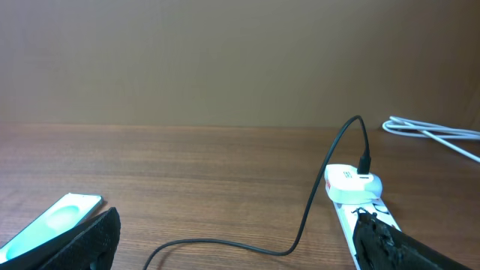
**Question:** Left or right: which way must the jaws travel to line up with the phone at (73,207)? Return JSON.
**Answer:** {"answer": "left"}

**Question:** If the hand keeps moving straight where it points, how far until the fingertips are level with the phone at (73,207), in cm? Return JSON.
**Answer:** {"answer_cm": 20.9}

